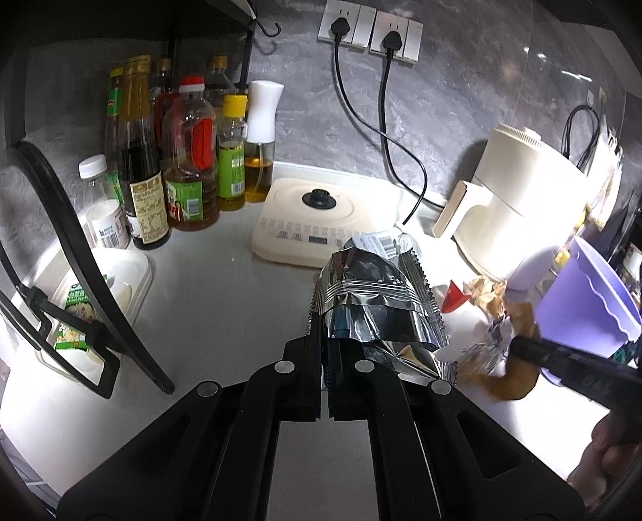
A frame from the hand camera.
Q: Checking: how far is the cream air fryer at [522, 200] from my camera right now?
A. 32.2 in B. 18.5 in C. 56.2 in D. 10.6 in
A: D
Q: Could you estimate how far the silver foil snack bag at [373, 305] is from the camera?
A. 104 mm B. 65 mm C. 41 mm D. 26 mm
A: A
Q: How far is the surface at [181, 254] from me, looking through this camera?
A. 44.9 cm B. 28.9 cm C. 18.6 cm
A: B
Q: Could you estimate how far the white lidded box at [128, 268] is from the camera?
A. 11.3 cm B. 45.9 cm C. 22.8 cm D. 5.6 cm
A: C
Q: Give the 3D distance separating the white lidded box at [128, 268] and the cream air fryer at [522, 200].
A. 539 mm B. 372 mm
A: A
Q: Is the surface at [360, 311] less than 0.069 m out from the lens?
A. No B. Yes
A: A
